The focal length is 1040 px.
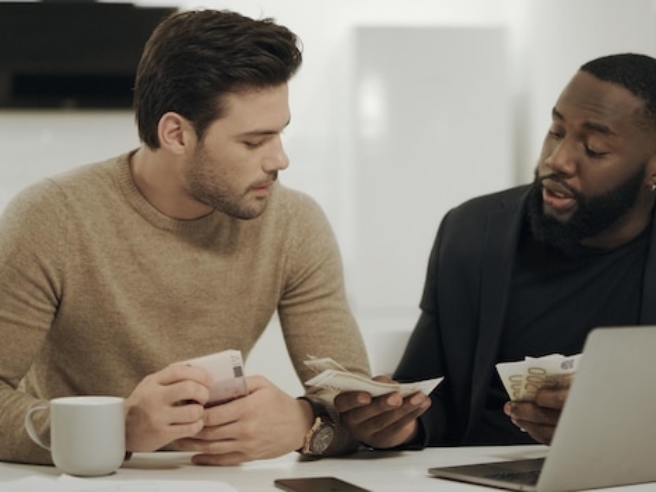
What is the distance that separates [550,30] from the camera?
4275mm

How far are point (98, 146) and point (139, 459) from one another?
313 centimetres

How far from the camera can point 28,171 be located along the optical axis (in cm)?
447

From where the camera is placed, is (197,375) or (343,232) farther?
(343,232)

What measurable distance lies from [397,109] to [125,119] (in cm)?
117

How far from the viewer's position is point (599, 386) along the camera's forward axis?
3.81 ft

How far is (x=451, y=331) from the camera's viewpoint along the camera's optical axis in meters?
1.94

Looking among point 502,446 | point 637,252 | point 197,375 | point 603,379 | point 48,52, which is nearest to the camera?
point 603,379

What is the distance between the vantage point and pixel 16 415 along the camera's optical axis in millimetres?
1509

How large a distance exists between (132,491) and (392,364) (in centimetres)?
80

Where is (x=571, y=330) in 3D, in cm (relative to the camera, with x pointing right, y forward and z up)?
(46, 195, -16)

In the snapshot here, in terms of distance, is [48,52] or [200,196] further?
[48,52]

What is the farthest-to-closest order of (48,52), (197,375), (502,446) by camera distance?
(48,52) → (502,446) → (197,375)

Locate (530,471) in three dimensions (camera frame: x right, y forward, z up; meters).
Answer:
(0.27, 1.36, -0.30)

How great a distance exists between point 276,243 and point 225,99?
0.28 m

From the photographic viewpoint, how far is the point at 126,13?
4.32 metres

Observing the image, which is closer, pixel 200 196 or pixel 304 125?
pixel 200 196

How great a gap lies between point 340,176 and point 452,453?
10.3 feet

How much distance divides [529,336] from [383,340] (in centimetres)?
28

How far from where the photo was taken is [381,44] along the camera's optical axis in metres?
4.38

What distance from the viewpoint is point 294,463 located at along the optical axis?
1519 mm

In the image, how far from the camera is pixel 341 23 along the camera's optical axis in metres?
4.68

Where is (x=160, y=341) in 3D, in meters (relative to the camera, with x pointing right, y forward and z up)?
(-0.29, 1.83, -0.17)
